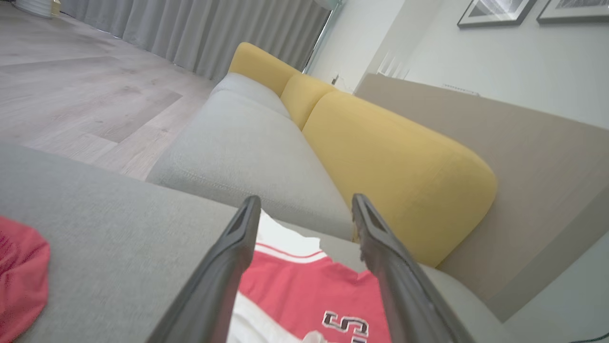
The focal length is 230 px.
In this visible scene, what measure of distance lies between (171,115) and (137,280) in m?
1.644

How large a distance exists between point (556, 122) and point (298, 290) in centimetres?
88.3

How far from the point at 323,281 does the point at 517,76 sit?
1.350 meters

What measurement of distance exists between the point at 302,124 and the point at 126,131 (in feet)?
3.406

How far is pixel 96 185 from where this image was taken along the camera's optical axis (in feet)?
1.015

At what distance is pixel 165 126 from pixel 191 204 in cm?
126.7

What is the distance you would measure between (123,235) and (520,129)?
3.447ft

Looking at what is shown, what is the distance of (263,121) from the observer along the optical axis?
1052mm

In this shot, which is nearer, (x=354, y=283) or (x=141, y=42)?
(x=354, y=283)

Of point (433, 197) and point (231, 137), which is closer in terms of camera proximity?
point (433, 197)

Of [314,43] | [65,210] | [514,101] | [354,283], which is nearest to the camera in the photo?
[65,210]

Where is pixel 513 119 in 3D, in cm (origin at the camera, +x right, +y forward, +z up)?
(70.3, 76.1, 21.3)

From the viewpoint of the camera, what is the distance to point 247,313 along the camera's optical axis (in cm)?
23.9

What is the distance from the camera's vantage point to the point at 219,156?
0.590 metres

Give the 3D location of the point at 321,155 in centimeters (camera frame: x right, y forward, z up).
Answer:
(8.6, 120.5, 13.7)

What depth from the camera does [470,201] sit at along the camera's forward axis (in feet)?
2.151

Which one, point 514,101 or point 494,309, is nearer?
point 494,309

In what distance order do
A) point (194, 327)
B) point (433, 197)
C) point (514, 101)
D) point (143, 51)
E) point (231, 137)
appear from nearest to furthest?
1. point (194, 327)
2. point (433, 197)
3. point (231, 137)
4. point (514, 101)
5. point (143, 51)

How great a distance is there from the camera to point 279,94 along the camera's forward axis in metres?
2.669

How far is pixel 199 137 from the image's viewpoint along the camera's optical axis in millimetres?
643

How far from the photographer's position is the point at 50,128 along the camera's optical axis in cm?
88.3

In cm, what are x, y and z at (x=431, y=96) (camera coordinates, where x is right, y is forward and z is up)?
(62.0, 112.5, 41.7)

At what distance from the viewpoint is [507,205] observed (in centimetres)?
70.0
